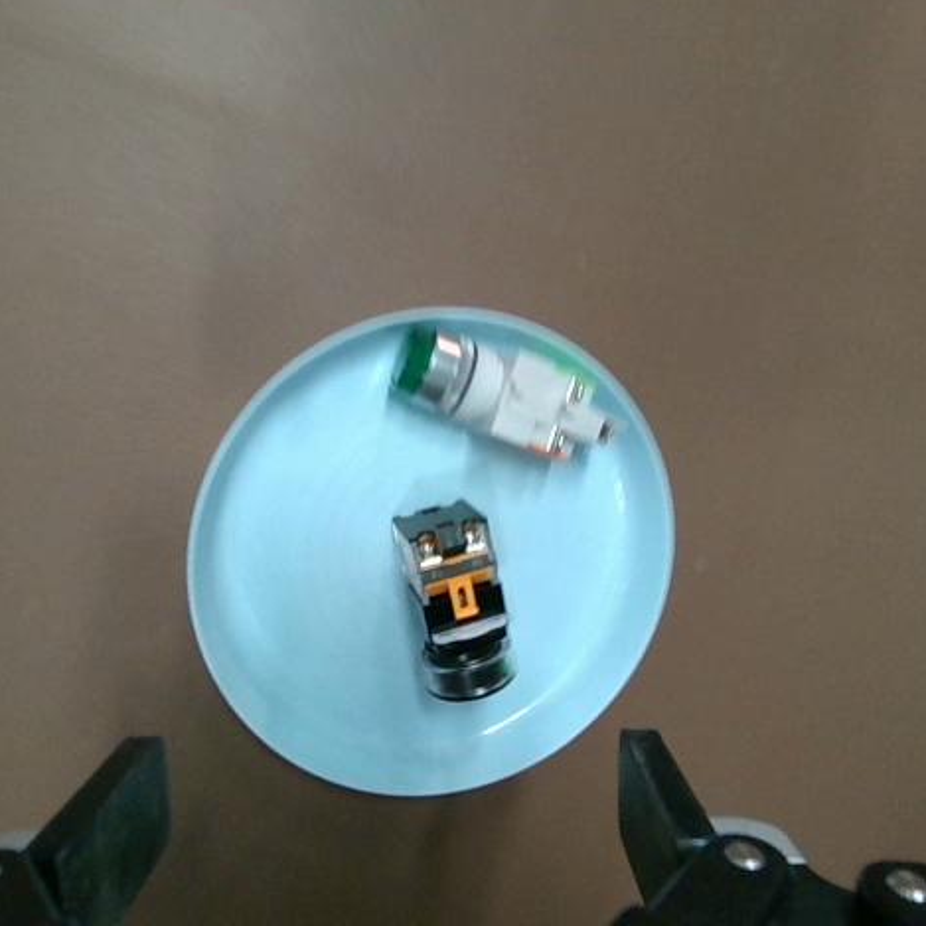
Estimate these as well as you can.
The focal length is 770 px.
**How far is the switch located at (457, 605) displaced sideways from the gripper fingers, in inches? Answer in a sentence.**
Measured left/right from the fingertips, the switch located at (457, 605) sits 0.5 inches right.

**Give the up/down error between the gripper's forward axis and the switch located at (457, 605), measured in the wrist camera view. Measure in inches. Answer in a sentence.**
In the gripper's frame, the switch located at (457, 605) sits relative to its pointing line, up or down, at 0.1 inches up.

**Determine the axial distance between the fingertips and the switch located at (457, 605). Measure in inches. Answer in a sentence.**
The switch located at (457, 605) lies ahead of the gripper tips, along the gripper axis, by 4.1 inches.

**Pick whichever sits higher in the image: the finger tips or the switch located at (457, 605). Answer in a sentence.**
In the image, the switch located at (457, 605) appears higher than the finger tips.

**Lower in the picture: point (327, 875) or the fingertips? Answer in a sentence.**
Point (327, 875) is lower in the picture.

